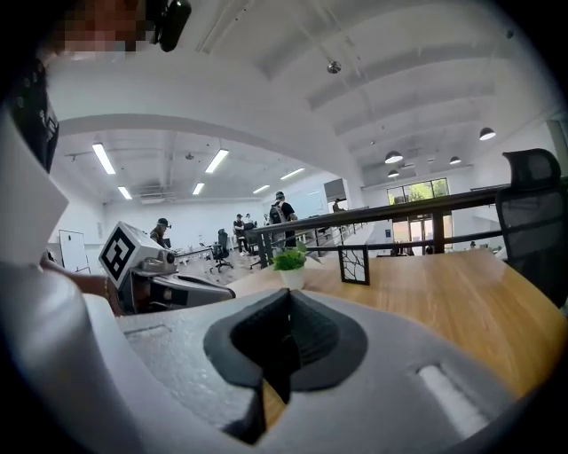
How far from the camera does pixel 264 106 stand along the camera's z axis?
1.682 meters

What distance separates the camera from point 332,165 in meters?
3.340

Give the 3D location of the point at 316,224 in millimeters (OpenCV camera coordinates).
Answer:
(215, 13, 971)

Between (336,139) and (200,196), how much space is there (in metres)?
5.778

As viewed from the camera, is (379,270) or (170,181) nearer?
(379,270)

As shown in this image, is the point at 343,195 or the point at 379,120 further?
the point at 343,195

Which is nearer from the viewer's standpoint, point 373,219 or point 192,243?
point 373,219

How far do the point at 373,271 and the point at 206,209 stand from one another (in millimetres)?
6423

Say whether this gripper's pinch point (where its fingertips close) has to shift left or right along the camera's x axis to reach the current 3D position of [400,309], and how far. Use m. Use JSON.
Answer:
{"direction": "right", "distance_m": 0.306}

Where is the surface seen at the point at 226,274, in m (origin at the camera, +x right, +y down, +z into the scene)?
(-1.522, 1.301, 3.101)

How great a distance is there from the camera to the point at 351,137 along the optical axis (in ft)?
12.005

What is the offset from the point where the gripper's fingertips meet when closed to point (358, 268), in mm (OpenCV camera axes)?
(267, 113, 339)

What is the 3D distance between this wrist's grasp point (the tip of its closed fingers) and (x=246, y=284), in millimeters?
633

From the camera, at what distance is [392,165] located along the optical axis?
176.76 inches

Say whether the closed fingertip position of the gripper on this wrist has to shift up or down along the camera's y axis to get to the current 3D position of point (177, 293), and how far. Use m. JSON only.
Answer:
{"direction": "down", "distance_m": 0.031}

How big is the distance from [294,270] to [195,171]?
536.2 cm

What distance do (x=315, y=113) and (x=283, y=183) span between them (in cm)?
335.3

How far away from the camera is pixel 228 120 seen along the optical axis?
4.277 ft

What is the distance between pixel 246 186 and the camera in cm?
562.0

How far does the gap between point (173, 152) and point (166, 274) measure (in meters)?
4.538

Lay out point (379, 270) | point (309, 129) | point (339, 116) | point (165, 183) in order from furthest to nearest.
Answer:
point (165, 183), point (339, 116), point (309, 129), point (379, 270)

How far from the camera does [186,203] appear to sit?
5034 mm

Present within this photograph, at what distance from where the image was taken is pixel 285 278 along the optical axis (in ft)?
1.688

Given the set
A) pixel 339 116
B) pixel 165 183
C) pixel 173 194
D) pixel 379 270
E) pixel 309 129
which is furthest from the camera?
pixel 173 194

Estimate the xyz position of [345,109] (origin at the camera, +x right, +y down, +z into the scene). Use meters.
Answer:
(1.482, -2.878, 2.638)

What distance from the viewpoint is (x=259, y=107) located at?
1610 millimetres

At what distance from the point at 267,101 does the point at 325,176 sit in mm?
3821
